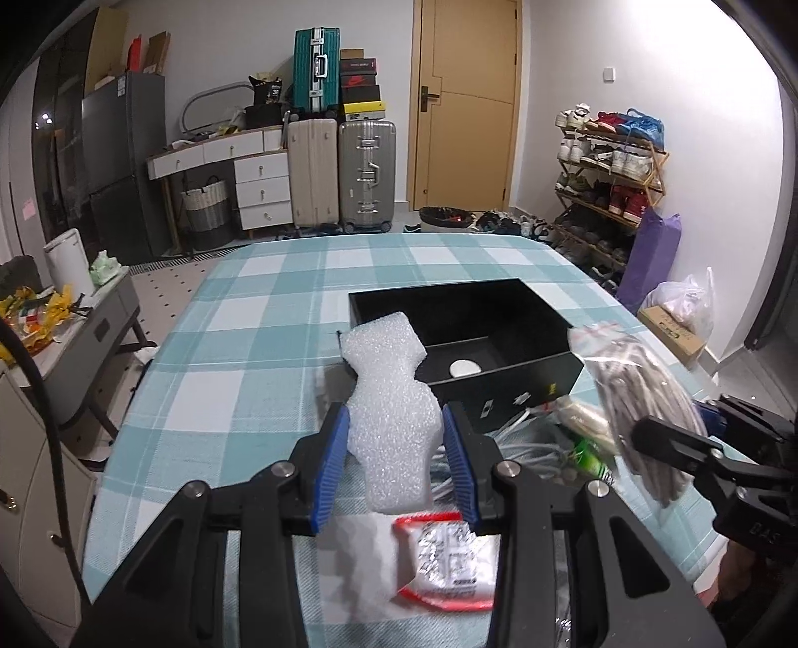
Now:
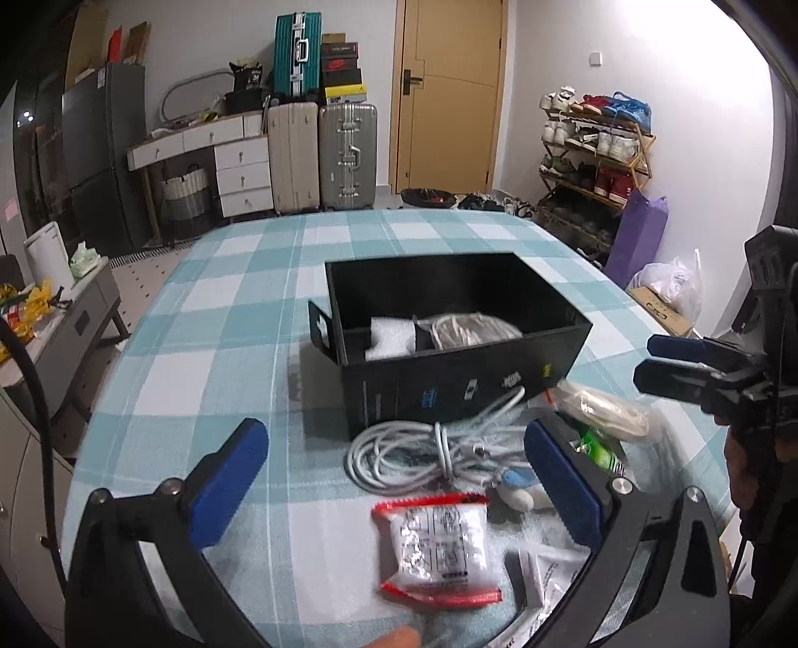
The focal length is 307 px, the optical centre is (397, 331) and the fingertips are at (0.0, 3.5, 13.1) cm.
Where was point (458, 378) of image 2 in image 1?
[472, 398]
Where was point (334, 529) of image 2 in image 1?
[357, 542]
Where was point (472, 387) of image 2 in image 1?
[487, 406]
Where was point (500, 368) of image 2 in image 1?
[511, 387]
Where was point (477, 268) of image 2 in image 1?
[496, 299]
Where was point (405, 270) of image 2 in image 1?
[425, 298]
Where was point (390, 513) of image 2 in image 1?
[409, 527]
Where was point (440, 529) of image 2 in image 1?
[453, 541]
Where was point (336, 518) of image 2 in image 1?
[358, 531]
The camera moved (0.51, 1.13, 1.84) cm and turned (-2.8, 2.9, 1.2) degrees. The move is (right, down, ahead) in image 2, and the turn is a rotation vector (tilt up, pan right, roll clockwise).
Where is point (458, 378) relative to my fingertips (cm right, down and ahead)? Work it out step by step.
Match in image 1: (472, 398)
Lens distortion: too large to triangulate
Estimated depth ≈ 17.8 cm
Right of the camera = (x - centre x) × depth / focal length = (458 - 397) × 17.8 / 307 = 3.5 cm
Down from the camera = (y - centre y) × depth / focal length = (378 - 331) × 17.8 / 307 = 2.7 cm
From the fingertips = (right, down, depth) - fingertips = (3.5, 2.7, 17.8) - (0.0, 3.5, 13.1) = (3.5, -0.8, 4.7) cm
If I closed now, would that point be between the fingertips? no
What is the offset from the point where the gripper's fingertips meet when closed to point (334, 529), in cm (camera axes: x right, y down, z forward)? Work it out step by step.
Match in image 1: (357, 542)
Lens distortion: too large to triangulate
Estimated depth ≈ 14.5 cm
Right of the camera ≈ -3.5 cm
Down from the camera ≈ 11.2 cm
From the fingertips = (right, down, depth) - fingertips = (-3.5, 11.2, 14.5) - (0.0, 3.5, 13.1) = (-3.5, 7.7, 1.4) cm
If I closed now, would that point be between the fingertips? no
